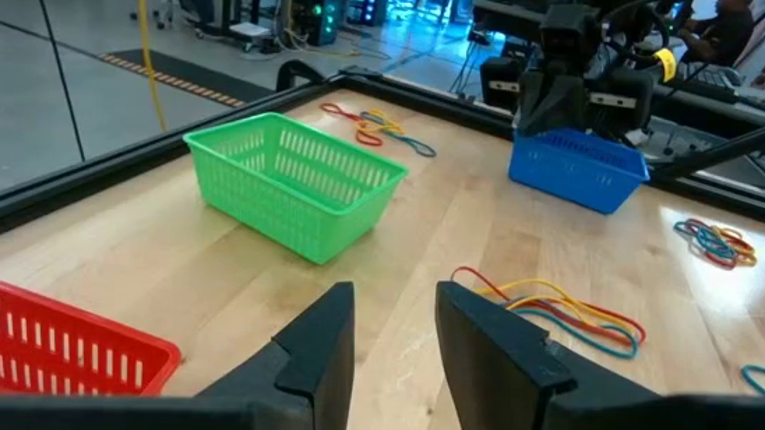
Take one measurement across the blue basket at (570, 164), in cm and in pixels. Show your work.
Real size ~ 13.7 cm
Edges: (514, 144), (635, 187)
Size in the image = sqrt((635 - 514)**2 + (187 - 144)**2) = 128 px
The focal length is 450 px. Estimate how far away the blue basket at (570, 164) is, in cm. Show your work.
Distance from the camera = focal length * real size / size in the image = 450 * 13.7 / 128 = 48.2 cm
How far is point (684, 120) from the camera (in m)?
1.019
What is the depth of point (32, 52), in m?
3.331
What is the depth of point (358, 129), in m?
0.604
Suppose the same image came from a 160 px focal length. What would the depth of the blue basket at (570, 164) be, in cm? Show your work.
Distance from the camera = focal length * real size / size in the image = 160 * 13.7 / 128 = 17.1 cm
